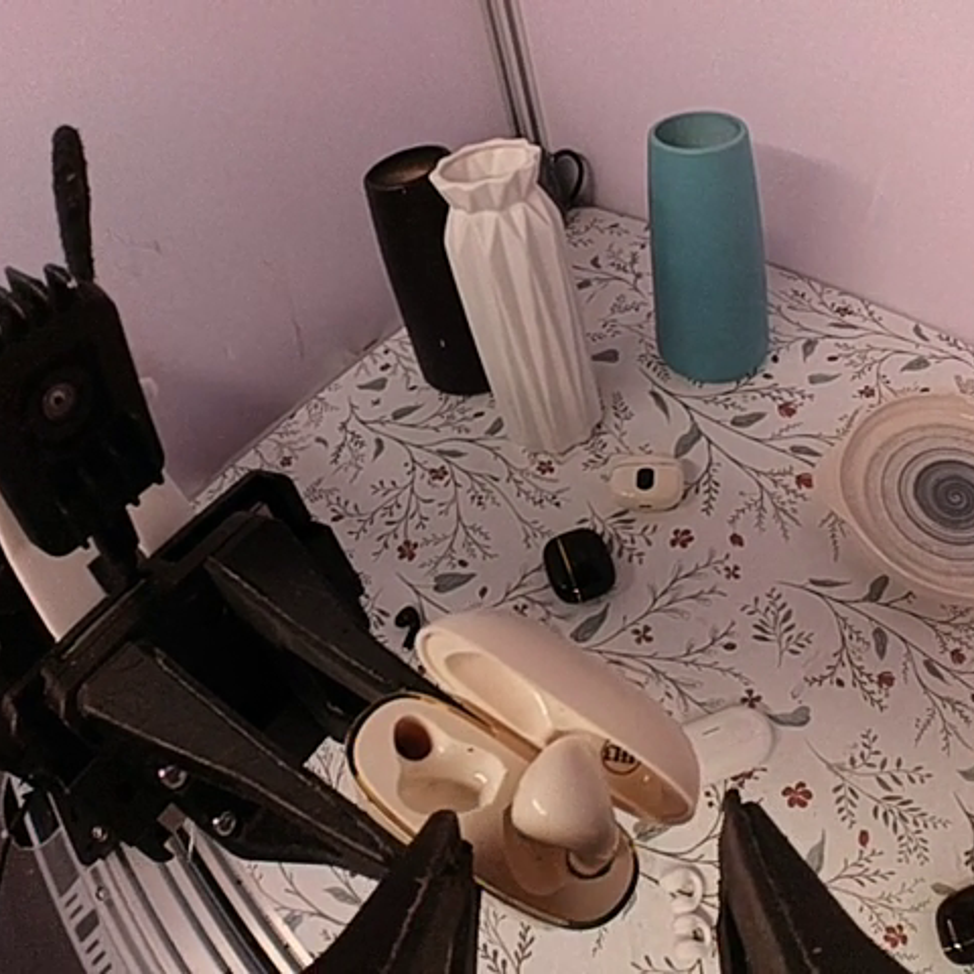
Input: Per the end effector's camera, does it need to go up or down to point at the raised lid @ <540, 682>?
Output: The answer is up.
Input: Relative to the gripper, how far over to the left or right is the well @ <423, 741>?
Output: 2.8 centimeters left, more or less.
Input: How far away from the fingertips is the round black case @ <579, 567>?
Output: 36.5 centimeters from the fingertips.
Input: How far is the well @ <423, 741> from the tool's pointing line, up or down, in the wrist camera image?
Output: Nudge it 0.2 centimeters up.
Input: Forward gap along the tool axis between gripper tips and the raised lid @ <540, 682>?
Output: Something like 1.5 centimeters.
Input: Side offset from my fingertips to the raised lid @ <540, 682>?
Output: Best guess: 0.8 centimeters left.
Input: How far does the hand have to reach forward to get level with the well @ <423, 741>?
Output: 1.7 centimeters or so.
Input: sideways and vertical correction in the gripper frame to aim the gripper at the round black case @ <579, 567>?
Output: It's 0.3 centimeters left and 15.8 centimeters down.
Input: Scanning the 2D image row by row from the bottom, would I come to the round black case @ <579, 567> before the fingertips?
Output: No.
